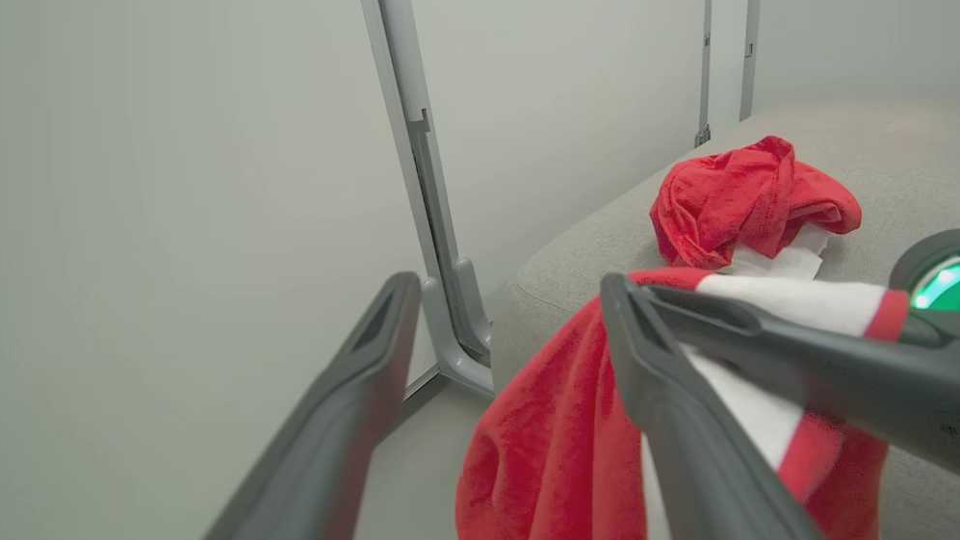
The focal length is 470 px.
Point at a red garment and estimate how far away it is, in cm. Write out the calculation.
Pixel: (744, 194)
Edges: (654, 230), (833, 179)
Span in the image = √((833 − 654)² + (230 − 179)²) = 186 px
True span ≈ 16.0 cm
Distance from the camera = focal length × true span / span in the image = 470 × 16.0 / 186 = 40.4 cm
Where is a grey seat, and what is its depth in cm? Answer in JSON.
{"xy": [946, 166], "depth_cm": 59.4}
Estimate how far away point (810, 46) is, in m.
1.135
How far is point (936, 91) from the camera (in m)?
1.001
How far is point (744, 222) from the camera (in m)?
0.411
